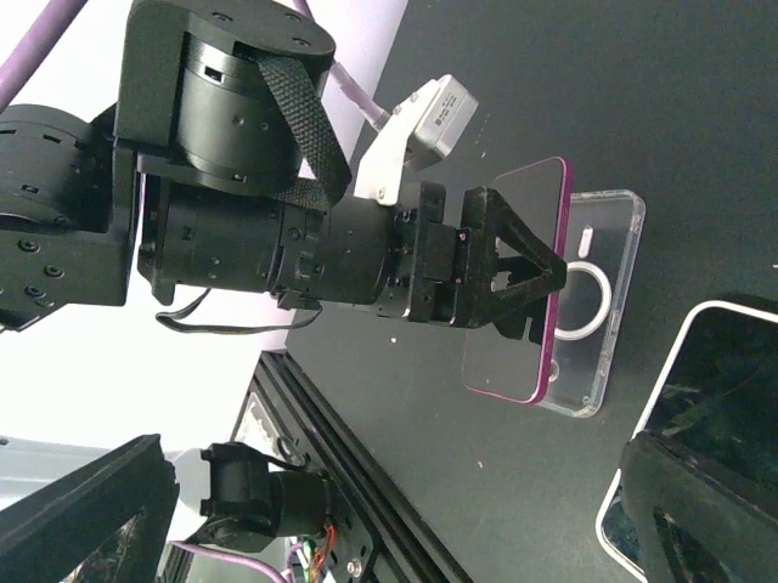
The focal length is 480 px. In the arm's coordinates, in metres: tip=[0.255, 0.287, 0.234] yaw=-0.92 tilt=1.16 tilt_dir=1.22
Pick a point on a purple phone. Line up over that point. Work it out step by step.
Purple phone: pixel (506, 364)
Going straight down, the gripper lands at: (773, 485)
Error right in the image ~ -0.100 m
Error up in the image ~ 0.070 m
Image right, in the arm's axes = (cos(yaw), sin(yaw)) = (cos(-0.92), sin(-0.92)) = (0.606, -0.796)
Image up, in the arm's axes = (-sin(yaw), cos(yaw)) = (0.796, 0.606)
Move = error right * image right + error up * image up = -0.100 * (0.606, -0.796) + 0.070 * (0.796, 0.606) = (-0.005, 0.122) m
Target = tip + move = (0.255, 0.287) + (-0.005, 0.122) = (0.250, 0.409) m
Distance to move = sqrt((-0.005)**2 + 0.122**2) = 0.122 m
Lined up to begin with (within 0.02 m)? 0.122 >= 0.02, so no
